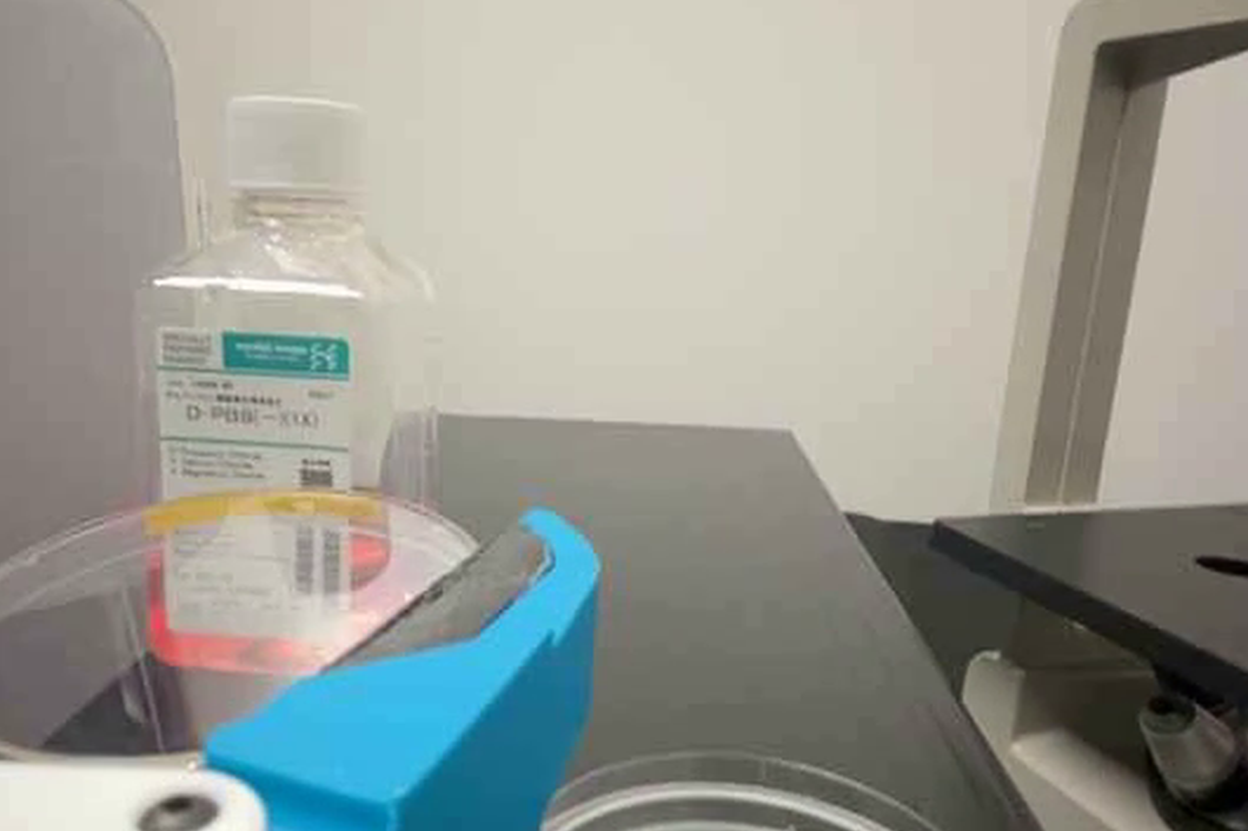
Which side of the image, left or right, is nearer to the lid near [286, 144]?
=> Left
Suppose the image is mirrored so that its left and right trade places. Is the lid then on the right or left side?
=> Right
